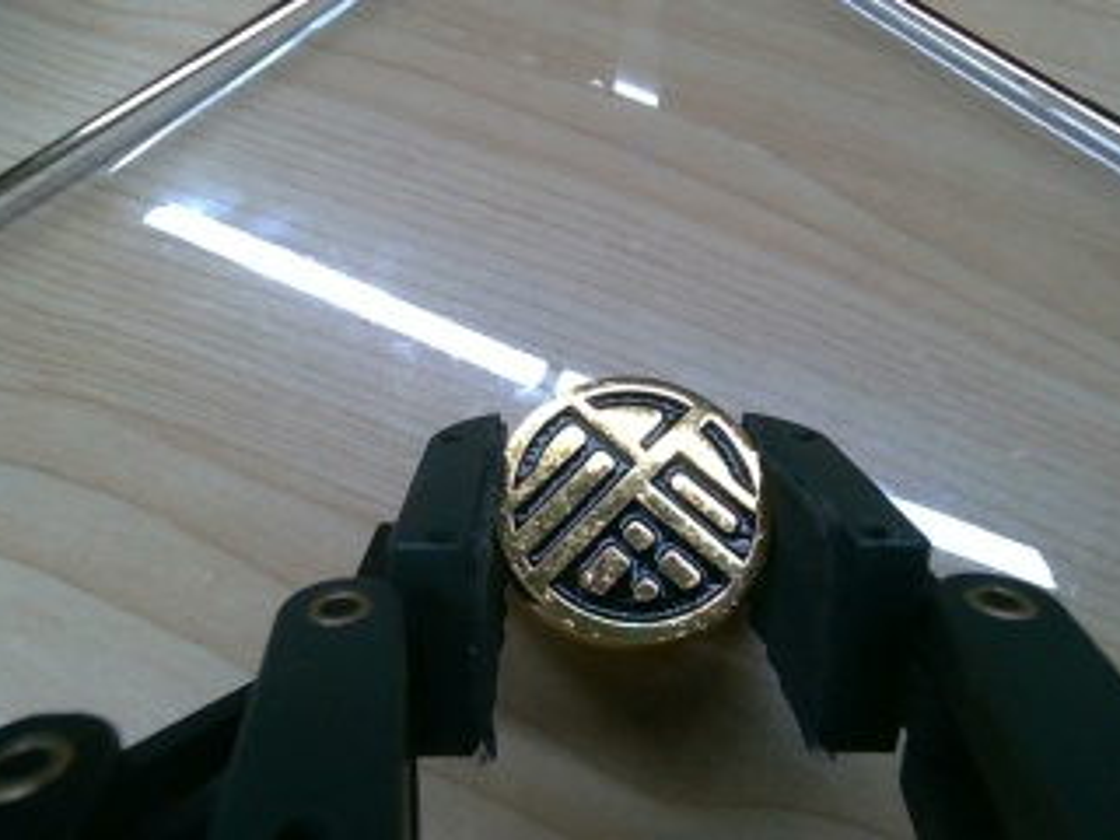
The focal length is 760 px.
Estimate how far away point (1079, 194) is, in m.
0.14
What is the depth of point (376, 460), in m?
0.12
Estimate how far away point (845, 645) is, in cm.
7.1
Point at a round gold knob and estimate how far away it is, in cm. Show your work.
Pixel: (631, 491)
Edge pixels: (631, 379), (631, 642)
Span in the image = 642 - 379 = 263 px
Physical span ~ 3.0 cm
Distance from the camera = focal length * physical span / span in the image = 760 * 3.0 / 263 = 8.7 cm
